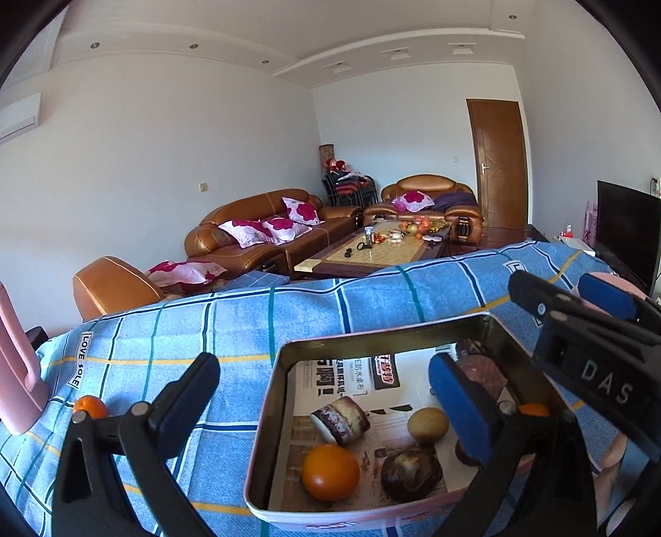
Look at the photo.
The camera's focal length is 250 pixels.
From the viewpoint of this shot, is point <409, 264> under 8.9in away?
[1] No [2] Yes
[1] No
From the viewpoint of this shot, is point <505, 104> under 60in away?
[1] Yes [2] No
[2] No
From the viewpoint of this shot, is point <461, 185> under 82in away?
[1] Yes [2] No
[2] No
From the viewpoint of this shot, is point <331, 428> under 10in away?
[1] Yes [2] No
[1] Yes
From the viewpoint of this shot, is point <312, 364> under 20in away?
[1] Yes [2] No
[1] Yes
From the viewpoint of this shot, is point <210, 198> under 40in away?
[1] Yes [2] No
[2] No
